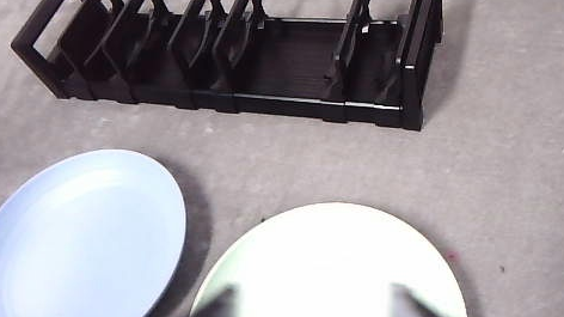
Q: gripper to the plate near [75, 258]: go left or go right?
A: left
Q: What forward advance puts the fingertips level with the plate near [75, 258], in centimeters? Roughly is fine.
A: 31
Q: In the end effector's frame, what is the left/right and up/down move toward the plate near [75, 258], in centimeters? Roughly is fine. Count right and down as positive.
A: -22, 16
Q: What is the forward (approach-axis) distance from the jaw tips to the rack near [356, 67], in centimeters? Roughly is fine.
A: 41
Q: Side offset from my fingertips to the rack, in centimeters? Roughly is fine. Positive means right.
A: 3
